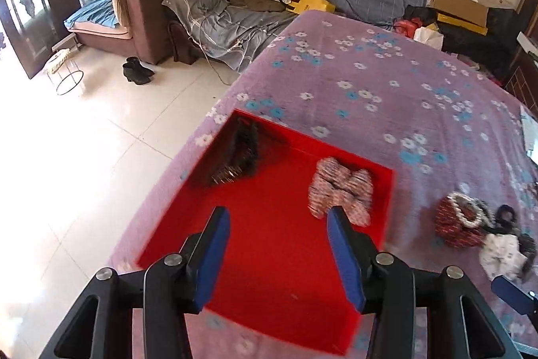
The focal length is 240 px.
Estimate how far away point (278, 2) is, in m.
1.348
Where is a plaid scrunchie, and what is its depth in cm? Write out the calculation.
Location: (341, 191)
Edges: (309, 185), (372, 197)
Span in pixels = √((372 - 309)² + (197 - 185)²) = 64 px
Physical span ≈ 7.9 cm
Distance = focal length × physical span / span in pixels = 240 × 7.9 / 64 = 29.6 cm
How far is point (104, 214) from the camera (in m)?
1.004
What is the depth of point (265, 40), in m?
1.235
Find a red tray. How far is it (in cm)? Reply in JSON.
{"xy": [281, 273], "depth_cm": 24.6}
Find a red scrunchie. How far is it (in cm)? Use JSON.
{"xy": [454, 225], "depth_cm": 25.9}
